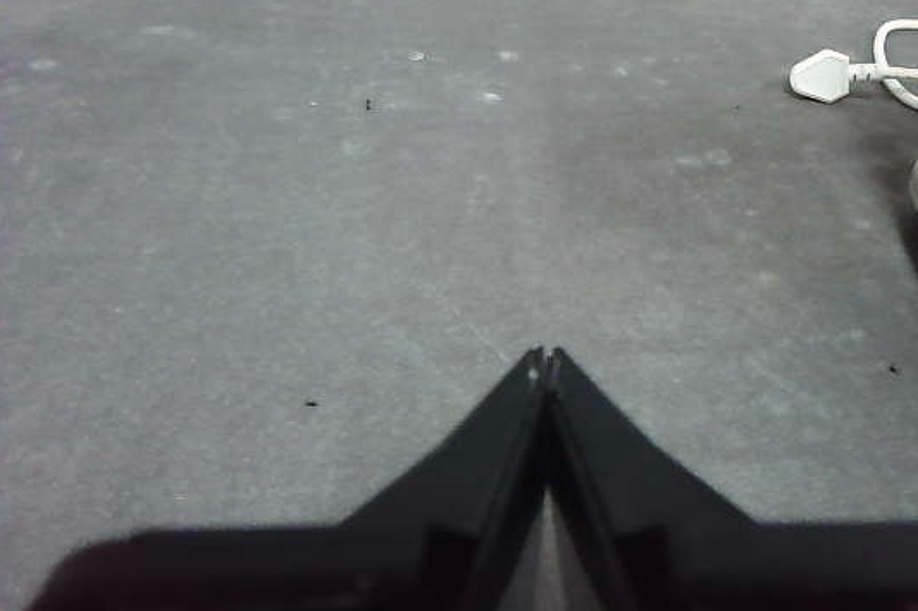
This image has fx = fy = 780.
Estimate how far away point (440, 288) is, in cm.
32.9
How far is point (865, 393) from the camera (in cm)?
28.8
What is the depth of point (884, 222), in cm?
38.6
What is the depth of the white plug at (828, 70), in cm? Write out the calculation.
True size ≈ 3.2 cm
Opposite edges: (819, 53), (843, 96)
Size in the image = sqrt((843 - 819)^2 + (96 - 53)^2) = 49 px
Depth = focal length * true size / size in the image = 780 * 3.2 / 49 = 50.9 cm
